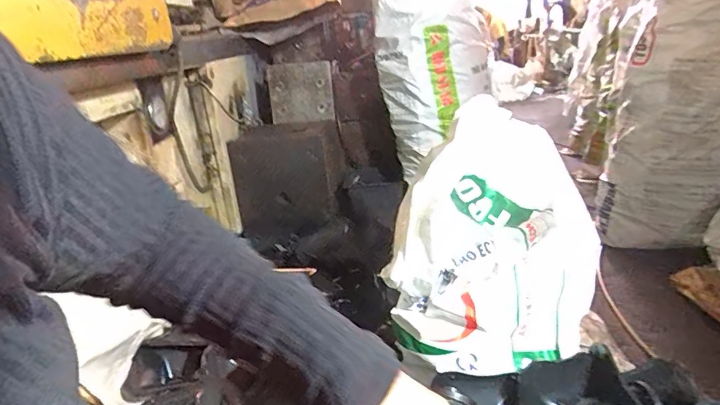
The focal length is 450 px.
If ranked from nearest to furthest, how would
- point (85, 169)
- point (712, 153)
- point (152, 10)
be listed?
point (85, 169) < point (152, 10) < point (712, 153)

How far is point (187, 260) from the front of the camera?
338 millimetres

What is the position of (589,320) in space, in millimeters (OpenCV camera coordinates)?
(603, 309, 1192)

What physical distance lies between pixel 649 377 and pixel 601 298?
0.39 metres

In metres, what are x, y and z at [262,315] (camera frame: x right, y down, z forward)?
(-0.066, 0.076, 0.304)

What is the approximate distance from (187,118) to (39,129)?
1424 mm

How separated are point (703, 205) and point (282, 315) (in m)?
1.63

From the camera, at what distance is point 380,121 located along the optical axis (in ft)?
5.62

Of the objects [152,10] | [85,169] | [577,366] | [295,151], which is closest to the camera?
[85,169]

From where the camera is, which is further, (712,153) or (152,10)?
(712,153)

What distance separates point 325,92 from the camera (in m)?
1.81

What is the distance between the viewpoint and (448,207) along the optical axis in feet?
2.85

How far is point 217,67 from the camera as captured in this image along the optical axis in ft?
6.15

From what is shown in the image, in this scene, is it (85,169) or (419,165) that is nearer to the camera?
(85,169)

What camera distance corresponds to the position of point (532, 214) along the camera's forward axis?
0.81m

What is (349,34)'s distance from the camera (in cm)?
255.8

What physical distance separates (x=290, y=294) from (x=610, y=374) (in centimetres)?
69.2

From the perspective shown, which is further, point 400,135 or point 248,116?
point 248,116

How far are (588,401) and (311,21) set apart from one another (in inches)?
65.84

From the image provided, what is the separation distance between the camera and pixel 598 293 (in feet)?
4.21

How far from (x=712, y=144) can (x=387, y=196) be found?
1.02m

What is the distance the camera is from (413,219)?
0.79m

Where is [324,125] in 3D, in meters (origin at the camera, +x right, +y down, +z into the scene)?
(-0.142, -0.310, 1.821)
